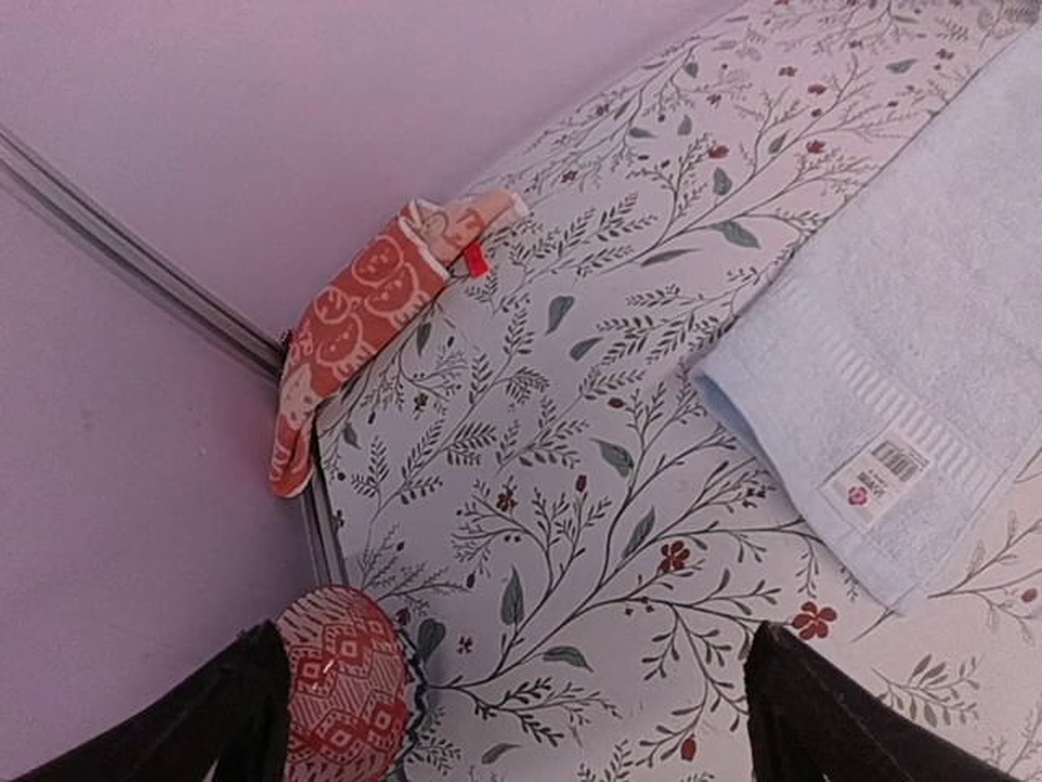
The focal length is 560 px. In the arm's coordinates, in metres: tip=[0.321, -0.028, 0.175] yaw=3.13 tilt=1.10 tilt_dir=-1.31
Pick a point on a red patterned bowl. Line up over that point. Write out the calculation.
Red patterned bowl: at (345, 655)
Going straight down, the gripper lands at: (696, 679)
Offset right in the image ~ -0.137 m
Offset up in the image ~ 0.011 m
Image right, in the arm's axes = (cos(yaw), sin(yaw)) = (cos(3.13), sin(3.13)) = (-1.000, 0.012)
Image up, in the arm's axes = (-sin(yaw), cos(yaw)) = (-0.012, -1.000)
Move = offset right * image right + offset up * image up = -0.137 * (-1.000, 0.012) + 0.011 * (-0.012, -1.000) = (0.137, -0.013) m
Goal = tip + move = (0.321, -0.028) + (0.137, -0.013) = (0.458, -0.041) m
Distance to move = sqrt(0.137**2 + (-0.013)**2) = 0.138 m
Already lined up (within 0.02 m)? 0.138 >= 0.02, so no
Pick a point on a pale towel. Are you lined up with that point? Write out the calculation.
Pale towel: at (891, 342)
Going straight down, the gripper lands at: (696, 679)
Offset right in the image ~ 0.130 m
Offset up in the image ~ 0.143 m
Image right, in the arm's axes = (cos(yaw), sin(yaw)) = (cos(3.13), sin(3.13)) = (-1.000, 0.012)
Image up, in the arm's axes = (-sin(yaw), cos(yaw)) = (-0.012, -1.000)
Move = offset right * image right + offset up * image up = 0.130 * (-1.000, 0.012) + 0.143 * (-0.012, -1.000) = (-0.132, -0.141) m
Goal = tip + move = (0.321, -0.028) + (-0.132, -0.141) = (0.189, -0.169) m
Distance to move = sqrt((-0.132)**2 + (-0.141)**2) = 0.193 m
Lined up (within 0.02 m)? 0.193 >= 0.02, so no
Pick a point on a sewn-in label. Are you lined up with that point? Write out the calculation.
Sewn-in label: at (866, 487)
Going straight down, the gripper lands at: (696, 679)
Offset right in the image ~ 0.093 m
Offset up in the image ~ 0.071 m
Image right, in the arm's axes = (cos(yaw), sin(yaw)) = (cos(3.13), sin(3.13)) = (-1.000, 0.012)
Image up, in the arm's axes = (-sin(yaw), cos(yaw)) = (-0.012, -1.000)
Move = offset right * image right + offset up * image up = 0.093 * (-1.000, 0.012) + 0.071 * (-0.012, -1.000) = (-0.094, -0.070) m
Goal = tip + move = (0.321, -0.028) + (-0.094, -0.070) = (0.227, -0.098) m
Distance to move = sqrt((-0.094)**2 + (-0.070)**2) = 0.117 m
Lined up (within 0.02 m)? 0.117 >= 0.02, so no
